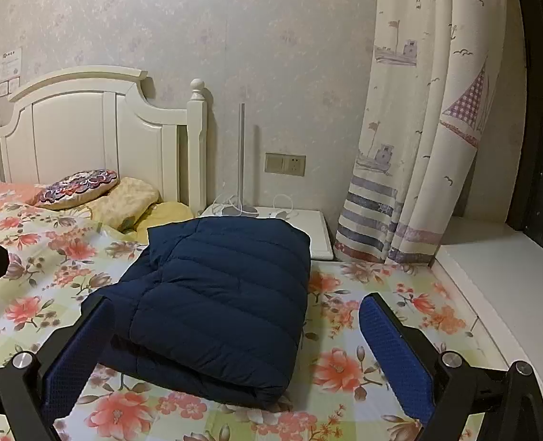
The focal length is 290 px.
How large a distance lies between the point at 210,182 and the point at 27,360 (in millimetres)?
1288

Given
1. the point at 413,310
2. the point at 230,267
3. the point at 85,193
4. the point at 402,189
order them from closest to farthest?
the point at 230,267 → the point at 413,310 → the point at 402,189 → the point at 85,193

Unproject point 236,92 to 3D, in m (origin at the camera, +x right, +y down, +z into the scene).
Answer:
(-0.136, -0.538, 1.151)

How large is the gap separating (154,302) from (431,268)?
58.1 cm

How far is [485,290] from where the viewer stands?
1.426ft

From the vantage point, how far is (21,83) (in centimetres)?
113.9

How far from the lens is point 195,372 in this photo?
1.009ft

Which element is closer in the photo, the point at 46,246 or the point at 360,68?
the point at 46,246

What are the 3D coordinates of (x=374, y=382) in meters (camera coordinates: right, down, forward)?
(0.144, 0.217, 0.339)

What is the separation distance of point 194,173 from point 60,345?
4.040 feet

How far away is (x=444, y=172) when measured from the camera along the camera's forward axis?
0.491 metres

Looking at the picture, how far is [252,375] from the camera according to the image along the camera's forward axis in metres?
0.279

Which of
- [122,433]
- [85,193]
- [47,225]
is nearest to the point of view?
[122,433]

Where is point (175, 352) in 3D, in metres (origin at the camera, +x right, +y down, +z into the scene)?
(-0.102, 0.147, 0.289)

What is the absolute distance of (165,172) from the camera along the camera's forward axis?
1261 mm

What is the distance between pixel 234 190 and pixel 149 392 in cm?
107.3

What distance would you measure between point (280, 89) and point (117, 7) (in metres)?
0.916

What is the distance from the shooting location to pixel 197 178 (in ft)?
4.090

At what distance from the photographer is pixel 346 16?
3.230ft

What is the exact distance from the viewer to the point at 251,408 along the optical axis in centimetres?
29.8

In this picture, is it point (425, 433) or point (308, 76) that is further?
point (308, 76)

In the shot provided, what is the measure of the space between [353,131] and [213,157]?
62.0cm

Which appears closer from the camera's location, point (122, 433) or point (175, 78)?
point (122, 433)
